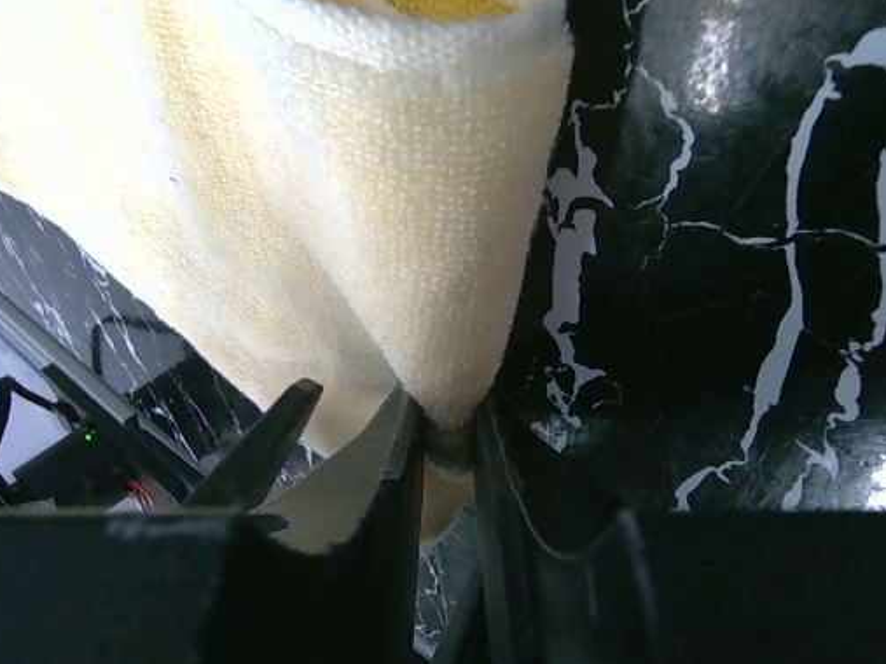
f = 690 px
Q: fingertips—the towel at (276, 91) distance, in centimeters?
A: 7.5 cm
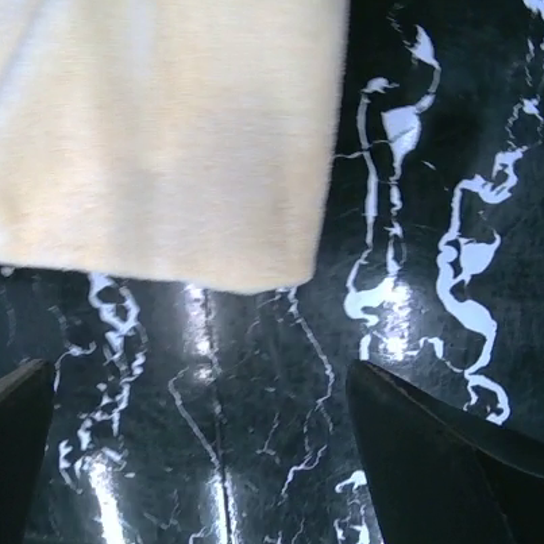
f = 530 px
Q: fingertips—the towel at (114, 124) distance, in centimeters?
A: 12.5 cm
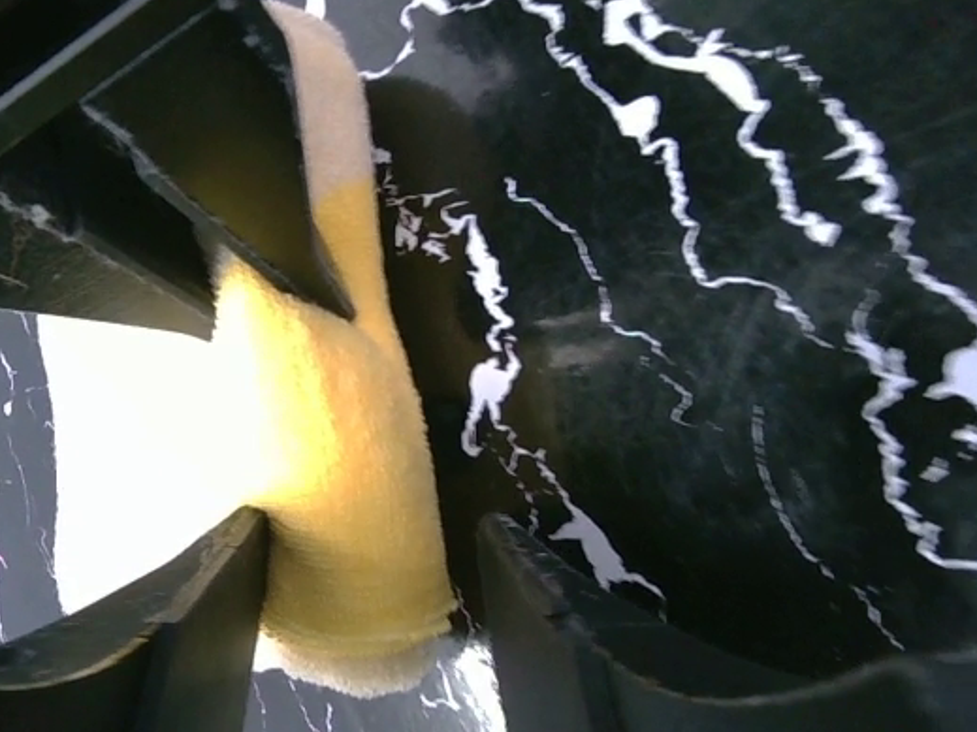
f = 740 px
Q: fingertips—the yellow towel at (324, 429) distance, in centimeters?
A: 3.0 cm
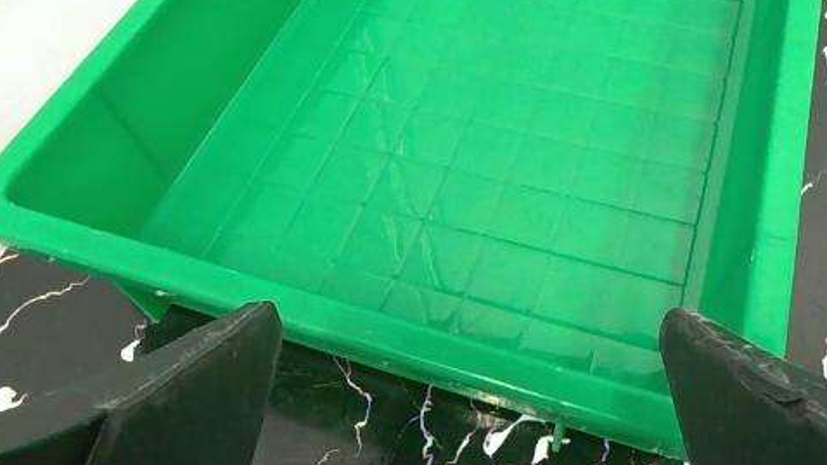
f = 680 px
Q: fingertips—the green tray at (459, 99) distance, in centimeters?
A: 17.5 cm
